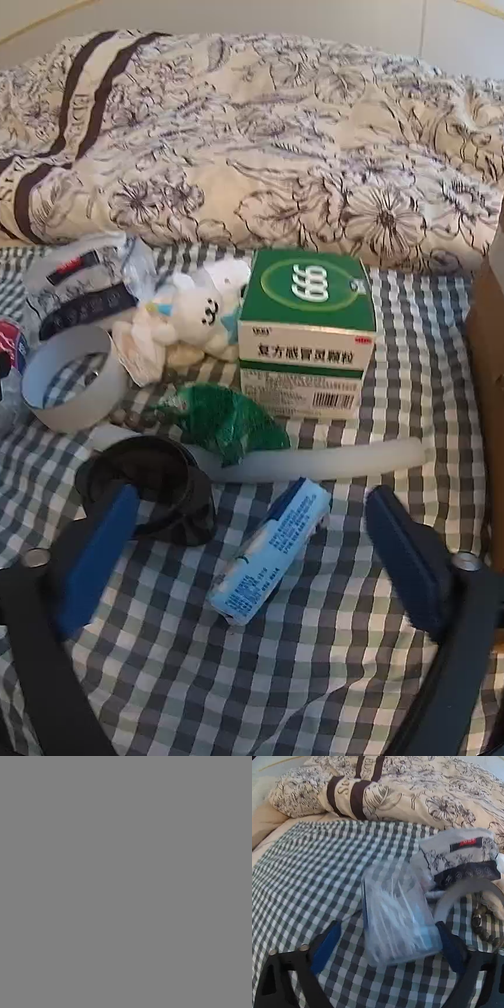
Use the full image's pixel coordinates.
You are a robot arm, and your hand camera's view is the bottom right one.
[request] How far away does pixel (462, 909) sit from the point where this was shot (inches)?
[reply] approx. 5.1 in
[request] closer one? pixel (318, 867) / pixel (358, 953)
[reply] pixel (358, 953)
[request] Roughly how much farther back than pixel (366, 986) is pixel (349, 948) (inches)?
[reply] approx. 1.1 in
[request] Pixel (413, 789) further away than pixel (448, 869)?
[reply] yes
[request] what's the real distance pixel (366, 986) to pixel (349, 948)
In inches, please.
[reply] approx. 1.7 in
